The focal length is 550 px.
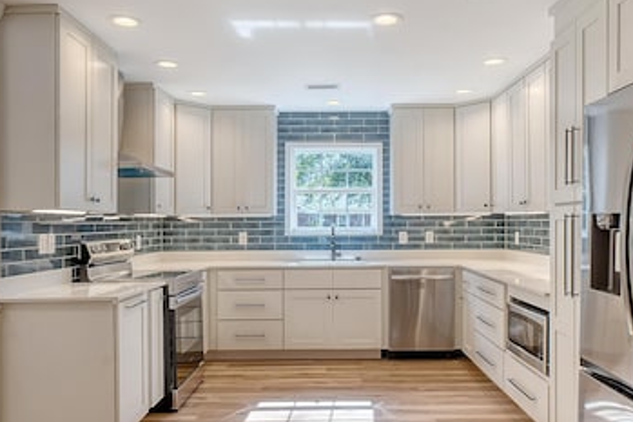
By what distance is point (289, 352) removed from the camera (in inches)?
198

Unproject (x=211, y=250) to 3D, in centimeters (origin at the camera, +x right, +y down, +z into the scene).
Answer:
(-106, 42, 570)

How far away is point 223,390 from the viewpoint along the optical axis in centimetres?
417

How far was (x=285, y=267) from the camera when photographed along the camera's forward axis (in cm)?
505

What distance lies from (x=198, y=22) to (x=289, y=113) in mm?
2603

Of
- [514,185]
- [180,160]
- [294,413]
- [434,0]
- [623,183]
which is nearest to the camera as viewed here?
[623,183]

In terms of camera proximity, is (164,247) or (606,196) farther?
(164,247)

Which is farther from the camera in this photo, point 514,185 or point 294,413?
point 514,185

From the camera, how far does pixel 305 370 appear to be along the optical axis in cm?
469

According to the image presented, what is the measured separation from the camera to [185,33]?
339 centimetres

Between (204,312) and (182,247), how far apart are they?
3.40 feet

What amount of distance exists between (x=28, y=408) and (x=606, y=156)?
301cm

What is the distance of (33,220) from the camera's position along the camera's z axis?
3422 millimetres

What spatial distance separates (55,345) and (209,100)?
9.43 feet

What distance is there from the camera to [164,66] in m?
4.11

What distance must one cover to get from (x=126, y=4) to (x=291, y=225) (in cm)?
310

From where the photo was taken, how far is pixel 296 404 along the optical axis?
376 centimetres

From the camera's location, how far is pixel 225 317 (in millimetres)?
5040

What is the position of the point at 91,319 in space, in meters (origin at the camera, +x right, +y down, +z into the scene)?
(-1.18, 0.58, 2.96)

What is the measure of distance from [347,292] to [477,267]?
3.93 ft

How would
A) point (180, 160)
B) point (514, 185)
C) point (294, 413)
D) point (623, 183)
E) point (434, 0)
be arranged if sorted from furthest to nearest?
point (180, 160)
point (514, 185)
point (294, 413)
point (434, 0)
point (623, 183)

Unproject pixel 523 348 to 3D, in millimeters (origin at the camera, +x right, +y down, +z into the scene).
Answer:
(1285, 856, 3305)
